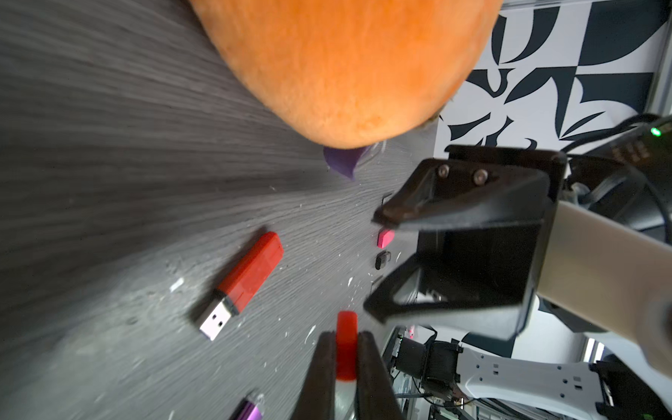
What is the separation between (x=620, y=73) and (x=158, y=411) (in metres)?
0.941

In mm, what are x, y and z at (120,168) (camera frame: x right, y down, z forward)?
(-65, -12, 77)

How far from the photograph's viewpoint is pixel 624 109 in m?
0.569

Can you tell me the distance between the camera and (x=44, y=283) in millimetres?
68

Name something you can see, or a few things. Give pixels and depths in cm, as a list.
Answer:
- red usb drive (246, 281): 12.3 cm

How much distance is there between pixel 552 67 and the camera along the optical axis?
620 millimetres

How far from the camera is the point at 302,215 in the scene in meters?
0.169

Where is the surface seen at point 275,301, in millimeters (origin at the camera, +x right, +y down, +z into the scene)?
(-37, 53, 159)

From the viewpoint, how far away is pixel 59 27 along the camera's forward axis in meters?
0.062

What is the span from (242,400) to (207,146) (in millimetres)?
133

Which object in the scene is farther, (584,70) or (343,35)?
(584,70)

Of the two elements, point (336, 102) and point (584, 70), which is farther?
point (584, 70)

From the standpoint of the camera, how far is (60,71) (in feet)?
0.207

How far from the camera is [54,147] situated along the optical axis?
0.065m

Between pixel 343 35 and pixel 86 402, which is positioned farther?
pixel 86 402

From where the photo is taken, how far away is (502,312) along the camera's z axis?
124 millimetres

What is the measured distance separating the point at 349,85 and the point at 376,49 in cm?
1.1

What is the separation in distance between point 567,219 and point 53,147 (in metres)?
0.198
